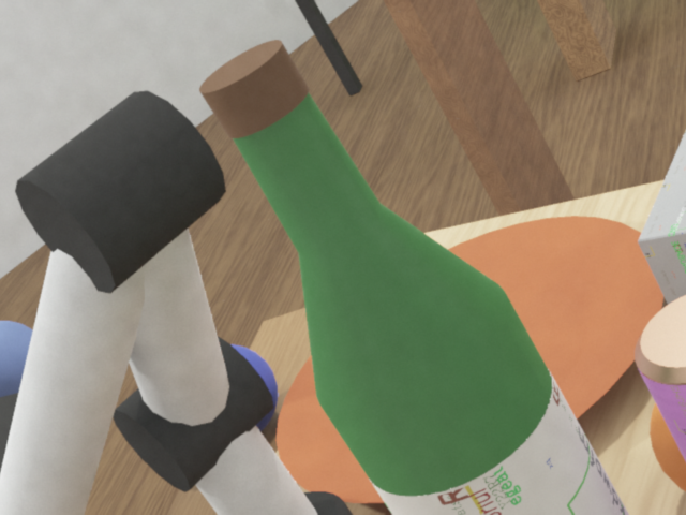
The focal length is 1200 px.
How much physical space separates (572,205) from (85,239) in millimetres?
490

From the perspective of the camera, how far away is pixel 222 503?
1.985 ft

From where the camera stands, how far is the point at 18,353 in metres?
0.858

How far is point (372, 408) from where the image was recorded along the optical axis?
1.286ft

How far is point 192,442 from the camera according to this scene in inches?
22.53

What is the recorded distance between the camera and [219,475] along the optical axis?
1.952 ft

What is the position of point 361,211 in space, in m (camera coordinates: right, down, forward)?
(0.006, -0.015, 0.386)

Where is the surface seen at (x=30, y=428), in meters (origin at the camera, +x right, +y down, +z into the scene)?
(-0.135, 0.074, 0.521)

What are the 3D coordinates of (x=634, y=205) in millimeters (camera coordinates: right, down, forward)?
(198, -35, 811)

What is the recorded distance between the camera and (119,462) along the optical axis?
245.5cm

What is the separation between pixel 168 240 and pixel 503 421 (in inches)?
5.97

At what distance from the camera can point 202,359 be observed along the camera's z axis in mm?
541

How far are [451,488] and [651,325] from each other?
0.106 meters

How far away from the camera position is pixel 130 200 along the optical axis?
443 mm

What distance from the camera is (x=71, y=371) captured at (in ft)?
1.632
